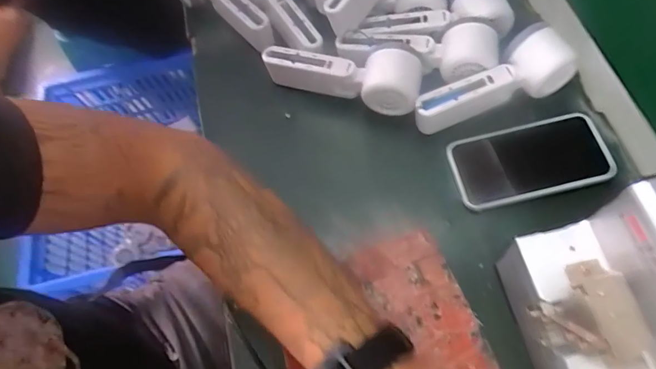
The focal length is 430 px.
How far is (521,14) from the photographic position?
1.701ft

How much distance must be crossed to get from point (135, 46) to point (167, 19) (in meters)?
0.139

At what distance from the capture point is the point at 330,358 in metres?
0.250

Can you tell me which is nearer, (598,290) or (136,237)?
(598,290)

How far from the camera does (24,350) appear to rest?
0.285 meters

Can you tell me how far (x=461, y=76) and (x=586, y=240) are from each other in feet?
0.673

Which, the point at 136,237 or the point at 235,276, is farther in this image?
the point at 136,237

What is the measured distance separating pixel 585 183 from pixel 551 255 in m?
0.132

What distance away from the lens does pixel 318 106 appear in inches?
18.93

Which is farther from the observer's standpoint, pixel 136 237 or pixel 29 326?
pixel 136 237

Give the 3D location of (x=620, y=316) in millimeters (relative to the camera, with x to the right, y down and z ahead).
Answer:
(187, 84, 263)

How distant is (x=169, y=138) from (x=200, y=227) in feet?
0.230

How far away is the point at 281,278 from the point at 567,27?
47.6cm

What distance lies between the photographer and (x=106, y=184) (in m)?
0.283

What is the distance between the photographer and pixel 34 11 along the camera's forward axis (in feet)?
2.750

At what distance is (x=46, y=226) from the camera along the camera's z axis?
0.280 m

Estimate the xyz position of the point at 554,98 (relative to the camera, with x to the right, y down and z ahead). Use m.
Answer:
(0.234, -0.089, 0.428)

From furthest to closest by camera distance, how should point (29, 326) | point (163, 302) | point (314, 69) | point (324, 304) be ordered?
point (163, 302) → point (314, 69) → point (29, 326) → point (324, 304)

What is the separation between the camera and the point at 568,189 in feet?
1.288

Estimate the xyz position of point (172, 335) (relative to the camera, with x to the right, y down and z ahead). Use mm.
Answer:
(-175, 171, 511)

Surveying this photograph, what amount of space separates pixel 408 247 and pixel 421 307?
4.9cm

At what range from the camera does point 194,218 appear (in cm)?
29.5

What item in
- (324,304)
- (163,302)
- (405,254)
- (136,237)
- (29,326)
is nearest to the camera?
(324,304)
